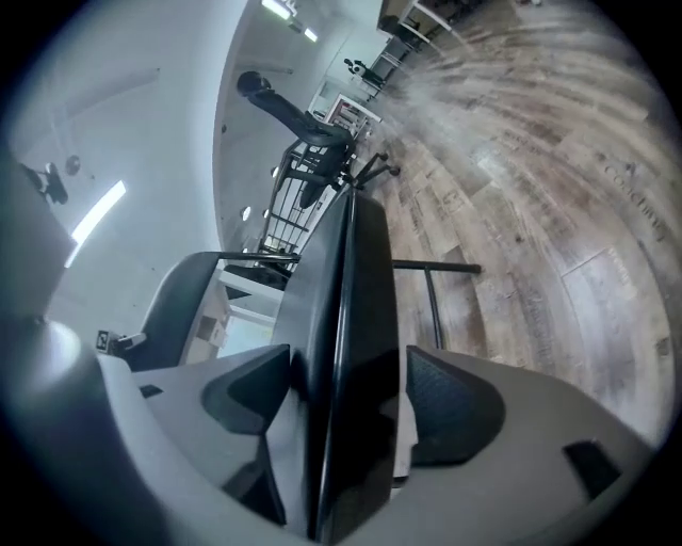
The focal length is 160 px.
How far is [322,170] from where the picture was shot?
913mm

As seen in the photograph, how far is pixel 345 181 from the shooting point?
1.17 meters
